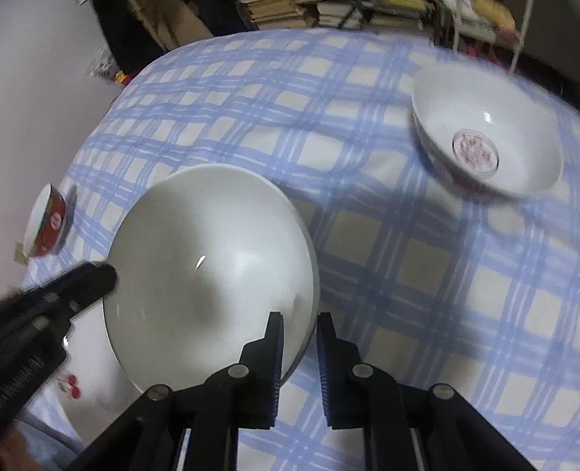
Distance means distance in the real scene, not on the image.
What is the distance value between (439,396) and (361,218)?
0.119 meters

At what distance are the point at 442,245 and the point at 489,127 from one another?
11.1cm

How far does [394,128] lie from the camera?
0.177 meters

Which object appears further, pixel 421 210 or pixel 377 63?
pixel 377 63

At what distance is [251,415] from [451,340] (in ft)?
0.413

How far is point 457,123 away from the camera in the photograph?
163 millimetres

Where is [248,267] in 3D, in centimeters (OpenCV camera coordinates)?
(-2.7, 2.1, 16.8)

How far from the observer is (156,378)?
0.125 m

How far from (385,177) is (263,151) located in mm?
95

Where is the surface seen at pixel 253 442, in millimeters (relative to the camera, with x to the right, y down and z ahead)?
(-27, 141, 138)

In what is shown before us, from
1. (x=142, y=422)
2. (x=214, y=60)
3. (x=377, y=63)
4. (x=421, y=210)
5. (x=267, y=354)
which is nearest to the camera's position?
(x=142, y=422)

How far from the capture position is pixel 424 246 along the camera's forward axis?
14.6 centimetres

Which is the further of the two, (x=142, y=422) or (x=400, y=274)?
(x=400, y=274)

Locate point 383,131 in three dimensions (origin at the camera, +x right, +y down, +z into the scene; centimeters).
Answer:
(7.0, -7.9, 18.0)

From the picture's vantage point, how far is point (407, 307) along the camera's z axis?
0.140 metres

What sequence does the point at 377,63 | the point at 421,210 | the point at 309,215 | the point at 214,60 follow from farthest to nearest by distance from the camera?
the point at 214,60 → the point at 377,63 → the point at 309,215 → the point at 421,210

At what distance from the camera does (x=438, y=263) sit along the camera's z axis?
14.1cm

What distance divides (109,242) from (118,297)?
12.3 centimetres

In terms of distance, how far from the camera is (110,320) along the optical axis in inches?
5.14

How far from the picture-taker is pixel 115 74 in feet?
2.485

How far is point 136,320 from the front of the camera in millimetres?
146

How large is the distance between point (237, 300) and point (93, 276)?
9.3 centimetres

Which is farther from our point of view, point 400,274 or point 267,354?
point 400,274
